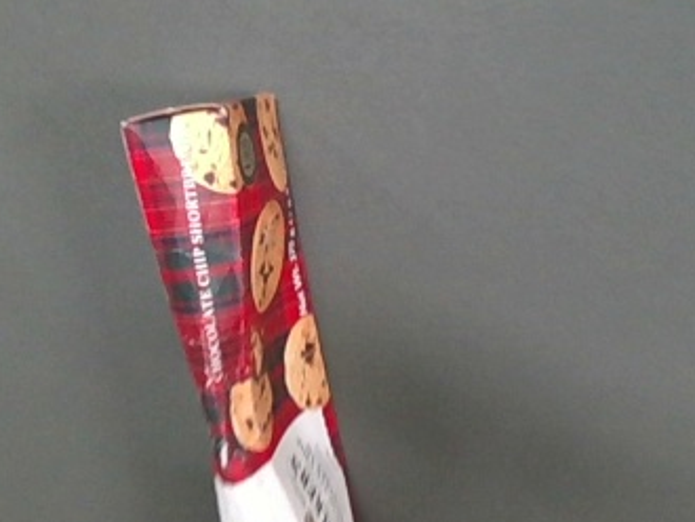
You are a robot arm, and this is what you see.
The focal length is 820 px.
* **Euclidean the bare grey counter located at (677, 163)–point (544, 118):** 6.3 centimetres
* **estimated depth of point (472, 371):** 39.9 centimetres
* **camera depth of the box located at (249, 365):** 33.3 centimetres
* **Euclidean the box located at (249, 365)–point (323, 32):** 15.0 centimetres
